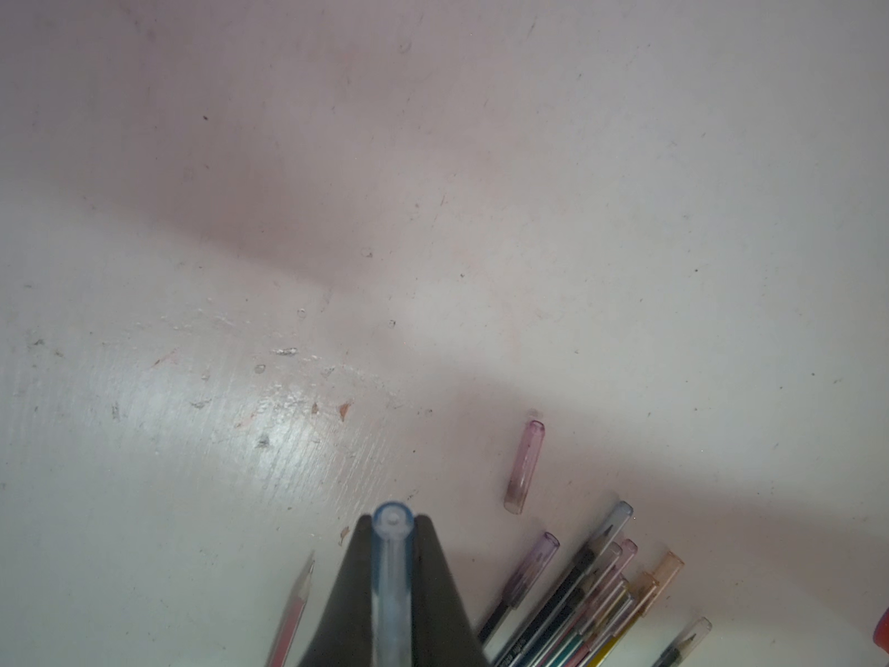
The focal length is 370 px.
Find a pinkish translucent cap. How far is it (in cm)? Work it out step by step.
Pixel: (530, 446)
Endpoints: (510, 511), (537, 420)
Apparent size = sqrt((537 - 510)^2 + (511 - 420)^2) = 95 px
Physical size: about 5.2 cm
Distance from the camera = focal length * physical size / apparent size = 370 * 5.2 / 95 = 20.3 cm
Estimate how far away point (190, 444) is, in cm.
14.6
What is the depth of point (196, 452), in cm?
14.8
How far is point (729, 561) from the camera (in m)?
0.286
